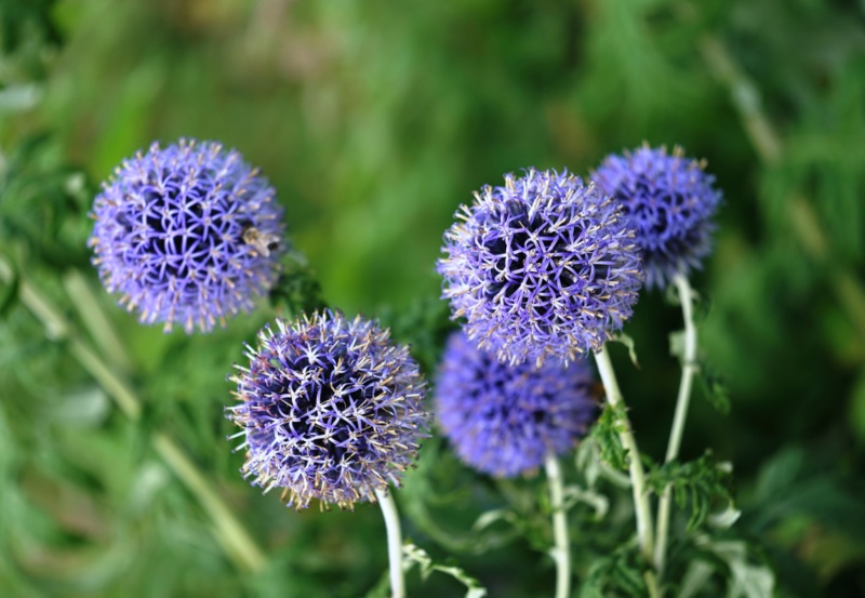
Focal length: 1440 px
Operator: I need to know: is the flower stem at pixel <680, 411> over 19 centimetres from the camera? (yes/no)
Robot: Yes
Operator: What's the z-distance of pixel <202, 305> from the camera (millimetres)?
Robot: About 439 millimetres
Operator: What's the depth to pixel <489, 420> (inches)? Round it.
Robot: About 19 inches
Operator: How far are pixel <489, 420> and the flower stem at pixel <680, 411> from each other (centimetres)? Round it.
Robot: About 7 centimetres
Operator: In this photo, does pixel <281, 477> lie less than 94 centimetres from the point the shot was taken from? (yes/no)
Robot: Yes
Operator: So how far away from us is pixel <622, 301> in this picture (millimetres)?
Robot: About 397 millimetres
